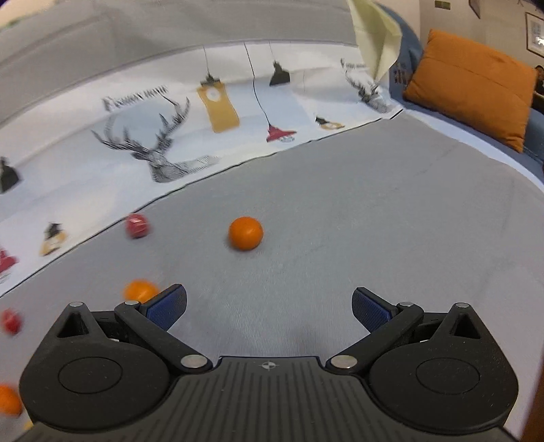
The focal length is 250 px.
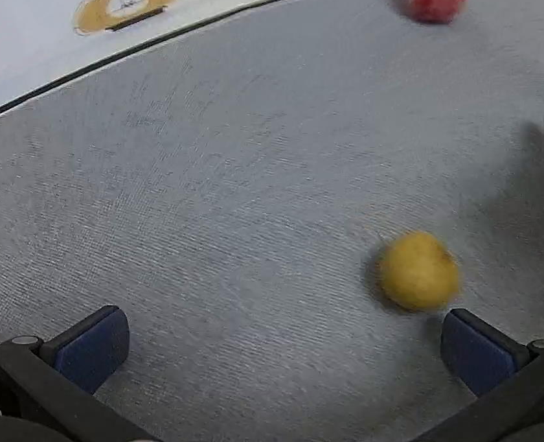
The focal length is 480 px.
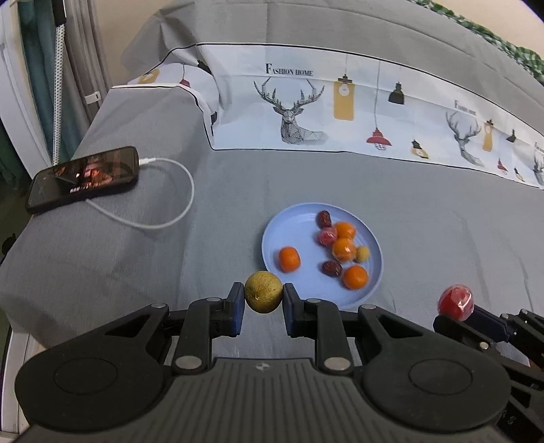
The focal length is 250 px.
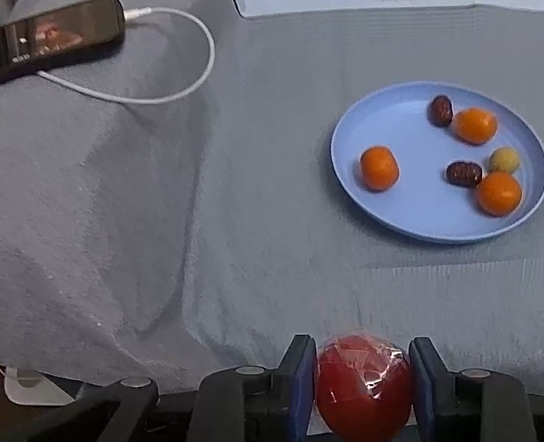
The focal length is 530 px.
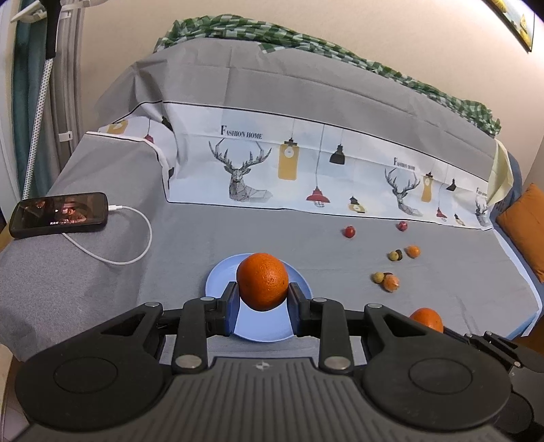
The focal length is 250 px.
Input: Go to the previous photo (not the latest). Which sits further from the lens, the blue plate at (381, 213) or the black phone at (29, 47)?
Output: My answer is the blue plate.
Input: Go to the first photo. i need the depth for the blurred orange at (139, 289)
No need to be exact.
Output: The blurred orange at (139, 289) sits about 21 cm away.
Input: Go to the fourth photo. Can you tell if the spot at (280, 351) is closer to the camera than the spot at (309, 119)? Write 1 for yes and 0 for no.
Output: 1
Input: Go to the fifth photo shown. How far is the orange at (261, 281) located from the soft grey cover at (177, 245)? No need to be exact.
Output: ~42 cm
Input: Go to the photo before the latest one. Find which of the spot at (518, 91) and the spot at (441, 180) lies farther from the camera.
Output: The spot at (518, 91) is more distant.
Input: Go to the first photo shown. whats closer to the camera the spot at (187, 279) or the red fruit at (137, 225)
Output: The spot at (187, 279) is in front.
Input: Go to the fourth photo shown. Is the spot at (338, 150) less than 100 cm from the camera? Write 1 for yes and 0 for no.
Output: 1
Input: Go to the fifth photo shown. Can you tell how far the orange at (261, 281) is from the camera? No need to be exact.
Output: Approximately 14 cm.
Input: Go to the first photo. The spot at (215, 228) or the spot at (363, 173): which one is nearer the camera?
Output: The spot at (215, 228) is nearer.
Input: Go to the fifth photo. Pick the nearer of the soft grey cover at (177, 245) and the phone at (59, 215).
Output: The phone is the nearer one.
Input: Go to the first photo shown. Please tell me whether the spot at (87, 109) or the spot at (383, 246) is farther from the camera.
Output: The spot at (87, 109) is further away.
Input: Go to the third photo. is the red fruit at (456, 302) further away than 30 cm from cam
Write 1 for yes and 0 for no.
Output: 0
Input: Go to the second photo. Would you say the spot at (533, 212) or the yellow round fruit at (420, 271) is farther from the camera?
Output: The spot at (533, 212) is farther.
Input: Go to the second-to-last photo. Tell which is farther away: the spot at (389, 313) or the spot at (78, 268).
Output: The spot at (389, 313) is further away.
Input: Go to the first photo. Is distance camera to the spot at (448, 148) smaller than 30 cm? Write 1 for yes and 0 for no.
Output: 0
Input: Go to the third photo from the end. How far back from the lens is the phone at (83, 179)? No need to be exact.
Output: The phone at (83, 179) sits about 24 cm away.
